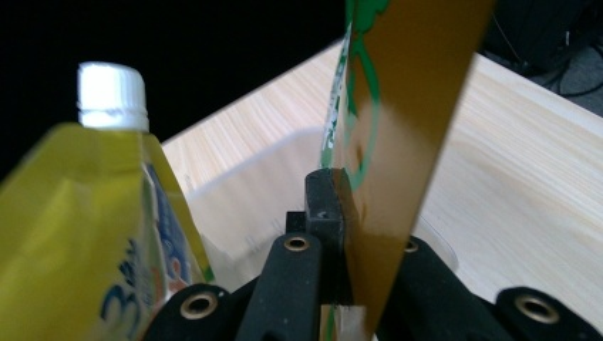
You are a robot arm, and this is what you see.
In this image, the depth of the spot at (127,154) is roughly 4 in.
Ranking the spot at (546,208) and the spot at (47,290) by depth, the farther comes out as the spot at (546,208).
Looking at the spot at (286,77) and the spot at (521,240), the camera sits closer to the spot at (521,240).
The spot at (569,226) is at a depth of 9 in.
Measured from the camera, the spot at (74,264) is 3 in away.
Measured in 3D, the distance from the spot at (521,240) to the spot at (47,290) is 11 in.
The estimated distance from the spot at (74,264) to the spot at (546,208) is 12 in.
